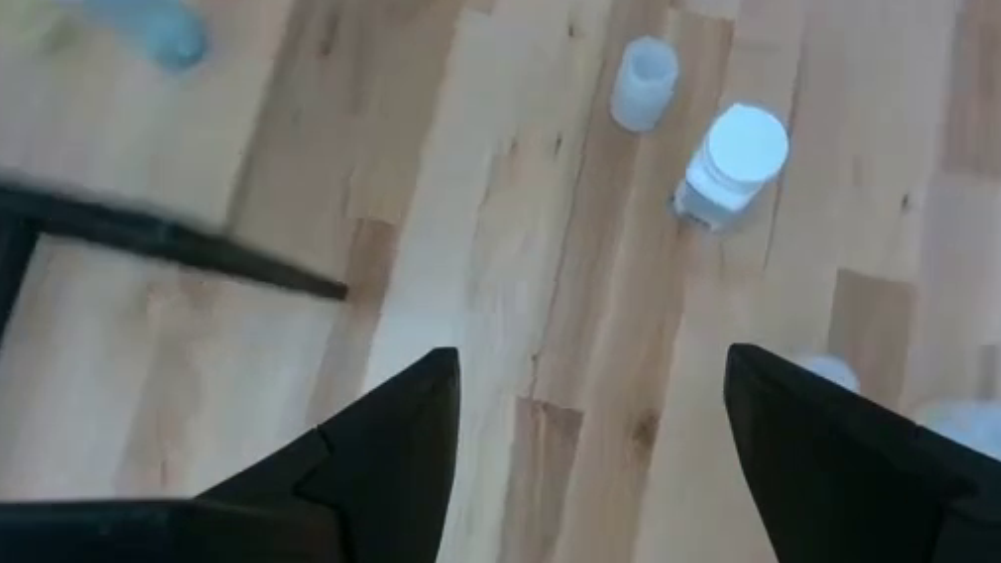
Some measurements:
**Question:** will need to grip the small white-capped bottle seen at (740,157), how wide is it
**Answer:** 1.4 inches

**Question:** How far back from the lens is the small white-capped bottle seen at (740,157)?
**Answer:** 12.3 inches

